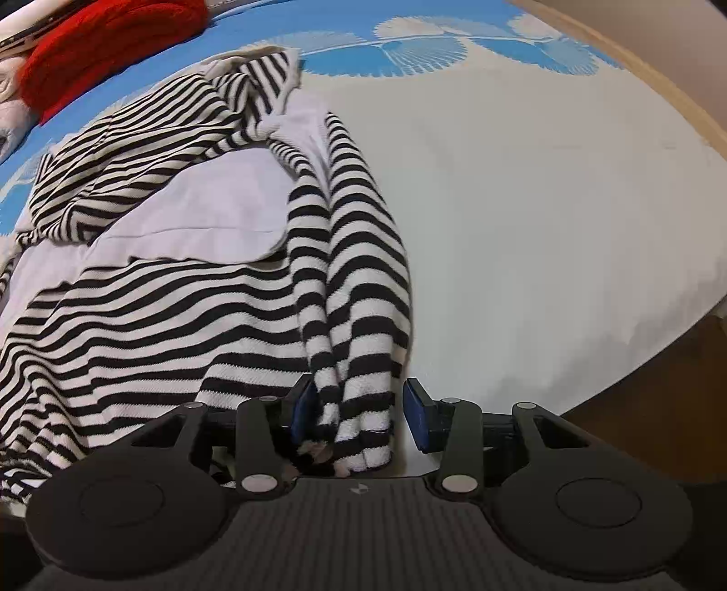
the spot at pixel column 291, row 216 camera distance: 21 cm
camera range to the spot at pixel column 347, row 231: 19 cm
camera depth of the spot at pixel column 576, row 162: 26 cm
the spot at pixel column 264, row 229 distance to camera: 22 cm
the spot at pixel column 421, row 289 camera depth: 21 cm
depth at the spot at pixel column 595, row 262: 21 cm
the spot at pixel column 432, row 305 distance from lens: 20 cm
